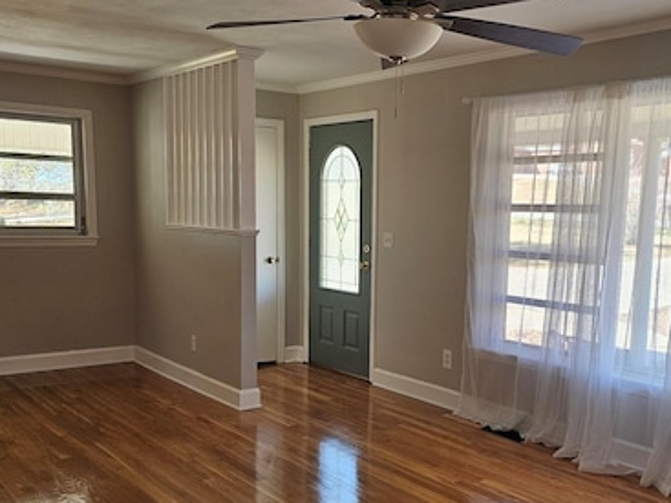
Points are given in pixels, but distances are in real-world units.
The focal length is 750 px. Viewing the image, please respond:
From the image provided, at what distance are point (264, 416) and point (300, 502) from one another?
155 cm

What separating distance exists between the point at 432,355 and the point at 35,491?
9.07 feet

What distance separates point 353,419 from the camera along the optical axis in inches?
200

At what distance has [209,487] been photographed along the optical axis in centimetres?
388

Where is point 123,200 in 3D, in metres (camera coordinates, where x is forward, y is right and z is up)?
(6.87, -1.82, 0.43)

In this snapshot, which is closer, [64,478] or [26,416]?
[64,478]

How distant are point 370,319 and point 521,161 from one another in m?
2.05

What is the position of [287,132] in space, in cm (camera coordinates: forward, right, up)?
(684, -40, 104)

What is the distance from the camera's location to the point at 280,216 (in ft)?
22.3

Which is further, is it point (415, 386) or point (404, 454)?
point (415, 386)

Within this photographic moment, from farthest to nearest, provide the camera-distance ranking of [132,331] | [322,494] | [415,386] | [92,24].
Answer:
[132,331] > [415,386] > [92,24] > [322,494]

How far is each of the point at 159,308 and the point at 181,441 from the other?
204 centimetres

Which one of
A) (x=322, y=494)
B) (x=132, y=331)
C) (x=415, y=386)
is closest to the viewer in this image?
(x=322, y=494)

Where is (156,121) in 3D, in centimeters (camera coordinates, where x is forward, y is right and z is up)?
(636, -141, 103)

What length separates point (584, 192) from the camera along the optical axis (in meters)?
4.21

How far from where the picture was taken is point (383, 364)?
5.99m

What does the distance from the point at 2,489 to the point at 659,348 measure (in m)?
3.48

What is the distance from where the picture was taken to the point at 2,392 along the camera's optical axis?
583cm

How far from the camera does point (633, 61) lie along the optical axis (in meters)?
4.08

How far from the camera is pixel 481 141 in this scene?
492 centimetres

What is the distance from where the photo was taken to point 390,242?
5878 millimetres

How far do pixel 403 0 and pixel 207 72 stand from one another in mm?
3231

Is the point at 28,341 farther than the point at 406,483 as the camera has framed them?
Yes
